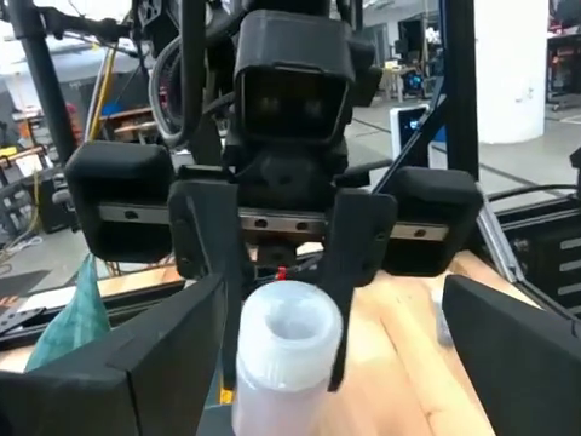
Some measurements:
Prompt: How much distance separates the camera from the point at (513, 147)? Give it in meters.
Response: Close to 3.807 meters.

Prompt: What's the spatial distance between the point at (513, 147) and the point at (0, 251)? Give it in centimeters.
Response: Estimated: 488.5 centimeters.

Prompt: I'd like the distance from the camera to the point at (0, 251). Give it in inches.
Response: The camera is 137.5 inches from the point at (0, 251).

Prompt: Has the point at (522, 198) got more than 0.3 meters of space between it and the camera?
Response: yes

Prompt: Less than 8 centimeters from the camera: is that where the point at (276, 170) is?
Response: no

